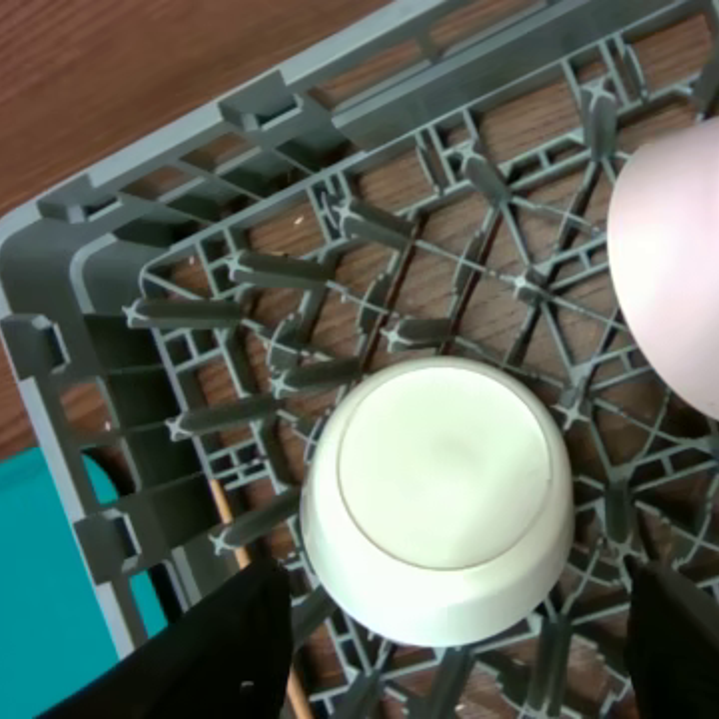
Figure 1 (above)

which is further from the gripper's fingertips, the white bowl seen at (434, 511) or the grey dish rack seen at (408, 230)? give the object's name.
the grey dish rack
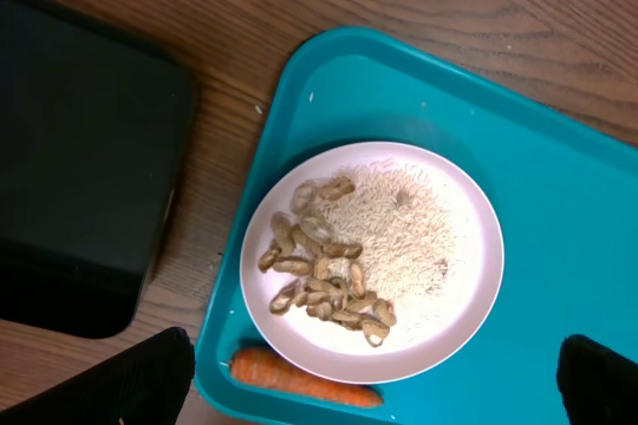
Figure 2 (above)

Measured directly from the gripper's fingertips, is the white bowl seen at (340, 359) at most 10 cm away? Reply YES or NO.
NO
